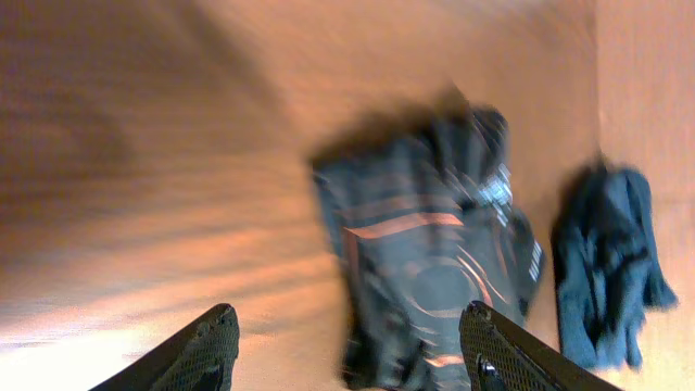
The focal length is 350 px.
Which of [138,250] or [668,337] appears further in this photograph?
[668,337]

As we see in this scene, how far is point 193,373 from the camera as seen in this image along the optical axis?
7.1 cm

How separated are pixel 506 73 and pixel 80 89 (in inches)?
14.83

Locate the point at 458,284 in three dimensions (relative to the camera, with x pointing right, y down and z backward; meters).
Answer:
(0.070, 0.056, -0.225)

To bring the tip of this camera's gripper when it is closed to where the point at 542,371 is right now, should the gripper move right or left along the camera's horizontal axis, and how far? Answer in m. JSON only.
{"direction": "right", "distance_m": 0.033}

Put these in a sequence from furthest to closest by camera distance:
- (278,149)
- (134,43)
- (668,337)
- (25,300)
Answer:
(668,337), (278,149), (134,43), (25,300)

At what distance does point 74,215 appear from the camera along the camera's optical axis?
0.389 ft

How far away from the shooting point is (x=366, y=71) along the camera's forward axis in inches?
8.70

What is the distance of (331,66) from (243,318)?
14.1 cm

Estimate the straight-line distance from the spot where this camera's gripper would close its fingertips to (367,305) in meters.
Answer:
0.11

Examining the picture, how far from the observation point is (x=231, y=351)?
0.09 metres

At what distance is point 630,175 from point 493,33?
453 mm

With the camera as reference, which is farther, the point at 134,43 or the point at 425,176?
the point at 425,176

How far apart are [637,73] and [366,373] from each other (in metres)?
0.74

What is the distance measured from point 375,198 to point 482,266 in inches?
4.26

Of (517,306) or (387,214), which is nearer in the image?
(387,214)

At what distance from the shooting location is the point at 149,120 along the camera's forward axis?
0.14 metres

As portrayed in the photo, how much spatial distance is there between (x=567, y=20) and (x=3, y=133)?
667 mm

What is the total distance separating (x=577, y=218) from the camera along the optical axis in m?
0.50

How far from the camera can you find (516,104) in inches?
15.45

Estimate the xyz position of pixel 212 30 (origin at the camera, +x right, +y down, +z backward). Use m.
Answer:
(-0.060, -0.072, -0.152)

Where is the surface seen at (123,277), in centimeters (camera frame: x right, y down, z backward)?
(-8.4, 3.0, -12.9)

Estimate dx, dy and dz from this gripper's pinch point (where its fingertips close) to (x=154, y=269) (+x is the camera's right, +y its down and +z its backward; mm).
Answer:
(-75, -5, -41)

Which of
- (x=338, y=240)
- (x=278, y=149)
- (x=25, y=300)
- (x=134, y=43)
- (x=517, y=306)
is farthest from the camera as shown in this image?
(x=517, y=306)

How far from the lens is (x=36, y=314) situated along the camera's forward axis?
11.2 centimetres

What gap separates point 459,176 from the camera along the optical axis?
22.1cm

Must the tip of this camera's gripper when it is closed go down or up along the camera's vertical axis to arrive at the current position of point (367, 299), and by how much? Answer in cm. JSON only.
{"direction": "down", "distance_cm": 2.4}
